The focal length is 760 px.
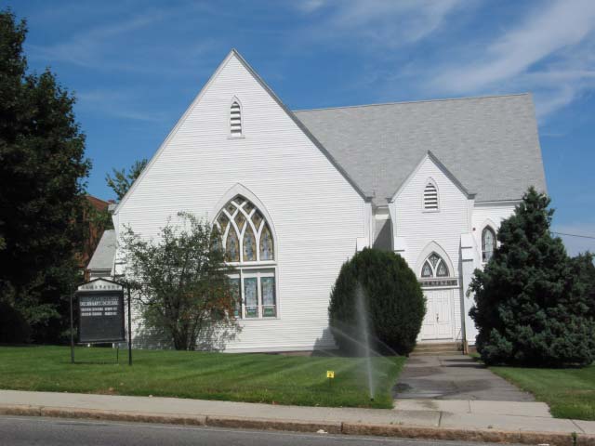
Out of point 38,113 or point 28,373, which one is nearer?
point 28,373

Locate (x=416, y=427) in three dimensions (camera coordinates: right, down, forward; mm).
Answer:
(1758, 3016, 11219)

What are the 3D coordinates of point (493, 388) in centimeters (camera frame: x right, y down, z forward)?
(414, 351, 1614)

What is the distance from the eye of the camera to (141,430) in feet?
36.9

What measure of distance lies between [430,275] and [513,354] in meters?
9.67

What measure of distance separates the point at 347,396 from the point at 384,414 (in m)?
1.41

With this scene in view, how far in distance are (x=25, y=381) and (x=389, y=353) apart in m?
14.9

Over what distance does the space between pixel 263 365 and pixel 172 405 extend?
22.7ft

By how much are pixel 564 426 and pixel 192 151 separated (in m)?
21.9

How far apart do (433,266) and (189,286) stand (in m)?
10.1

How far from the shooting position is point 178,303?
28.2 m

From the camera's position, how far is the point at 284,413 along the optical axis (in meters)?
12.3

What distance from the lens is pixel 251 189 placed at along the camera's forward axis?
1200 inches

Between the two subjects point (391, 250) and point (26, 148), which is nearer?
point (26, 148)

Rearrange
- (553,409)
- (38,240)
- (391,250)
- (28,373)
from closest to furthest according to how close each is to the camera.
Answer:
(553,409) < (28,373) < (38,240) < (391,250)

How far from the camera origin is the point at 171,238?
29219mm

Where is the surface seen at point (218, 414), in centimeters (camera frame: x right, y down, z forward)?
(-125, 301, 1197)

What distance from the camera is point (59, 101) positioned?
27.1 m

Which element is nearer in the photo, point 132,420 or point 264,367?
point 132,420

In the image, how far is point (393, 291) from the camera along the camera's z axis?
2652 cm

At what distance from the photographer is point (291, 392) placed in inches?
549

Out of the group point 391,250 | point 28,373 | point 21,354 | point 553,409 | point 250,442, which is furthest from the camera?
point 391,250

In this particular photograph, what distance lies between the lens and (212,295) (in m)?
28.1
